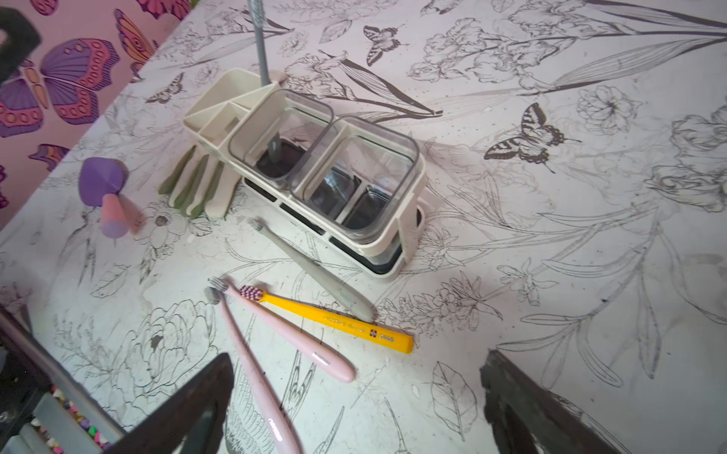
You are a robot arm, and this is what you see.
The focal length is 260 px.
how far is the long pink toothbrush seen at (x=322, y=355) off the gripper centerline, left or right in mm? A rough figure will do. Reply in plain English. -> With respect to the gripper tips, the lateral displacement of the long pink toothbrush seen at (x=322, y=355) is 33 mm left.
Tell me whether the yellow toothbrush seen at (x=382, y=336) is left or right of the end effector. Reply in plain English. -> For alignment with the yellow toothbrush seen at (x=382, y=336), the direction of travel is right.
whats the distance to the grey toothbrush seen at (x=349, y=298) from the gripper fingers
Report lengths in mm. A rough figure will do. Reply in plain English. -> From the fingertips, the distance to the grey toothbrush seen at (x=349, y=298) comes to 151 mm.
How much more must the gripper move forward for its fingers to be level with the long pink toothbrush seen at (x=322, y=355) in mm? A rough figure will do. Reply in plain English. -> Depth-wise, along the approach, the long pink toothbrush seen at (x=322, y=355) lies in front of the fingers by 95 mm.
